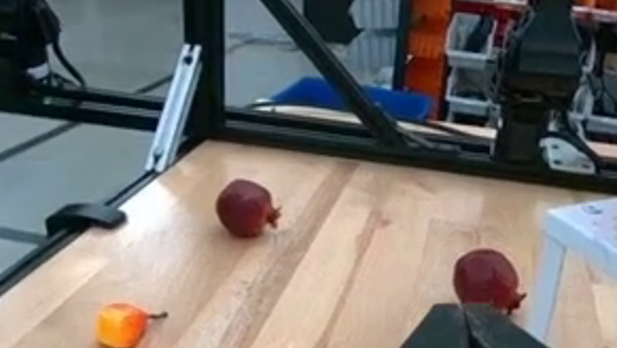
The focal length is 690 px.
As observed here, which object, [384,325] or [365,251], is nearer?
[384,325]

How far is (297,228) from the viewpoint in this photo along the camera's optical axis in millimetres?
617

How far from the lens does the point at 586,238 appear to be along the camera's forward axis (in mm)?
310

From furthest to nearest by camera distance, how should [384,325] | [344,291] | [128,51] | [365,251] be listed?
[128,51] > [365,251] > [344,291] > [384,325]

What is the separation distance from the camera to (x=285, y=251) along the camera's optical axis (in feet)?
1.881

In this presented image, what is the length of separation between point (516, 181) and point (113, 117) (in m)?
0.484

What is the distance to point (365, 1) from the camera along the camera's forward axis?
298.8 cm

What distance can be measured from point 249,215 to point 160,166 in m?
0.189

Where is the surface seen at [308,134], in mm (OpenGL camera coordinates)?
(3, 45, -807)

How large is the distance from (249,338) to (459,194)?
1.077ft

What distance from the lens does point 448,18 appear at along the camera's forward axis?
276.3cm

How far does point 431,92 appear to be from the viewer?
9.629 feet

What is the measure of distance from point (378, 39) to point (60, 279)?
2625 mm

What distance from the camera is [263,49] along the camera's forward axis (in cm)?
480.8

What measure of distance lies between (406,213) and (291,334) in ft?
0.759

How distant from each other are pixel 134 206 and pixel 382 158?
280 mm

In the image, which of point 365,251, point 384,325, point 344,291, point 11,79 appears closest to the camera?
point 384,325

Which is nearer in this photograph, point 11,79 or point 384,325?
point 384,325

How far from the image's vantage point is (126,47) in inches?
165.55

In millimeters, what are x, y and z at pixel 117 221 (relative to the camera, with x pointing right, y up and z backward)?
(-161, -42, -609)

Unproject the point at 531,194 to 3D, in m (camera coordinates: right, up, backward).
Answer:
(0.240, -0.021, -0.713)

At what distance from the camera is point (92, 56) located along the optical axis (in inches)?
158.12

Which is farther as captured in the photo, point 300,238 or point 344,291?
point 300,238
